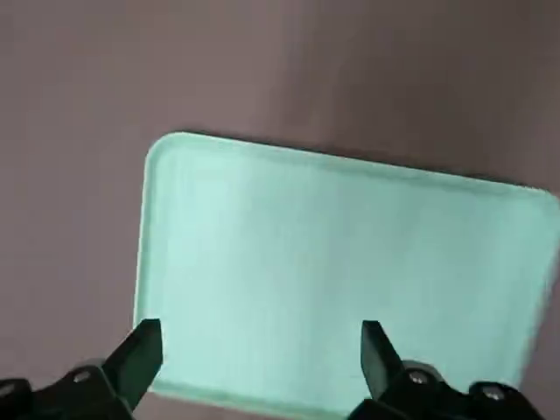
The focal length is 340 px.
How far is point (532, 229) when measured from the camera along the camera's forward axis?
30.7 cm

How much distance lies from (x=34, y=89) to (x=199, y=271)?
0.224 m

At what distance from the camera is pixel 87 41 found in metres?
0.297

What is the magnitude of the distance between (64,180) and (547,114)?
0.440 m

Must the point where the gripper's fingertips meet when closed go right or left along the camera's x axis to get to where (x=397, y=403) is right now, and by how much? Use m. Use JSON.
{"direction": "right", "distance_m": 0.036}

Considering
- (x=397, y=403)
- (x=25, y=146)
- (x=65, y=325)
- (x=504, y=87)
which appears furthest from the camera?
(x=65, y=325)

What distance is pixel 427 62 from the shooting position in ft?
0.942

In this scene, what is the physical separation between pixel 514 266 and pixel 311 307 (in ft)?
0.632

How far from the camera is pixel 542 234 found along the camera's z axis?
0.308 metres

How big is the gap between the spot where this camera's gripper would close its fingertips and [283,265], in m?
0.168

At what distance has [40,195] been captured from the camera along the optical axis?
0.323 metres

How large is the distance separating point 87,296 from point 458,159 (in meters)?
0.378

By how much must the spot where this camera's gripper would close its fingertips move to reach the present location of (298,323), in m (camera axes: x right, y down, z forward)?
(0.025, 0.056, 0.177)

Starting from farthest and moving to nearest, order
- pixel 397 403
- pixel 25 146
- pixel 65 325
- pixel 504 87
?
1. pixel 65 325
2. pixel 25 146
3. pixel 504 87
4. pixel 397 403

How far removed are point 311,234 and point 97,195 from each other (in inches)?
8.09

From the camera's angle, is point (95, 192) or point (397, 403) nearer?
point (397, 403)

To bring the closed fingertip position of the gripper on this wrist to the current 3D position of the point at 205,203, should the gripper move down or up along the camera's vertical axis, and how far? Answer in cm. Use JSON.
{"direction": "up", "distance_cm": 6.1}

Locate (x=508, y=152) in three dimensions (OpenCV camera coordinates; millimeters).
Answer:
(201, -55, 298)

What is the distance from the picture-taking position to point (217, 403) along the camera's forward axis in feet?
1.154

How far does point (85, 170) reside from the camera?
31.7cm

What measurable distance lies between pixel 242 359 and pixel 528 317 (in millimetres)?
280

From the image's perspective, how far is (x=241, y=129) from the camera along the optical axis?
0.305 metres

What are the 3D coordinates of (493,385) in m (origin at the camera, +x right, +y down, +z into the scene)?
(0.057, 0.046, 0.090)

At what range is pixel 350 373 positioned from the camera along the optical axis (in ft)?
1.111

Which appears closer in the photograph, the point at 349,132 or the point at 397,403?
the point at 397,403

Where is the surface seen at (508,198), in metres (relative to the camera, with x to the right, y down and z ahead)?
(0.205, -0.015, 0.304)
